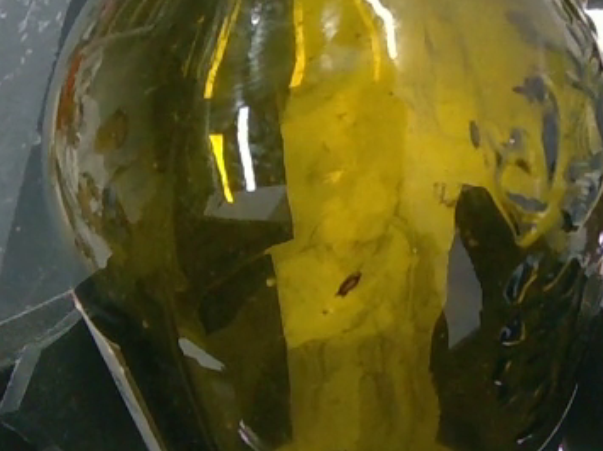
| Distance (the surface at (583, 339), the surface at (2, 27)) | 415mm |
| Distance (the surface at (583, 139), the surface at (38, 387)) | 71mm |
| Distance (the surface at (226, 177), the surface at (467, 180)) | 23mm |
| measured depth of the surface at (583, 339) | 88mm |
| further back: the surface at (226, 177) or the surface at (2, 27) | the surface at (2, 27) |
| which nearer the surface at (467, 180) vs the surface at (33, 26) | the surface at (467, 180) |
